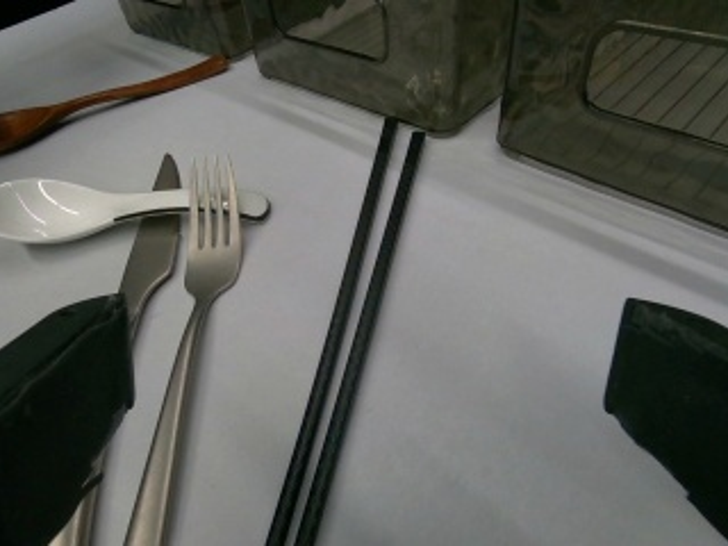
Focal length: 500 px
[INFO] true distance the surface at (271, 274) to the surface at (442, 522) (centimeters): 10.7
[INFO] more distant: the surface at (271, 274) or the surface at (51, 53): surface at (51, 53)
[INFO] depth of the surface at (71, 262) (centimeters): 21.0
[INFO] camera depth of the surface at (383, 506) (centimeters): 13.2
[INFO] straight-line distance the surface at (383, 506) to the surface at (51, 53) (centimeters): 45.4
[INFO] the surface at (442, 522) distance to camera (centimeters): 12.8
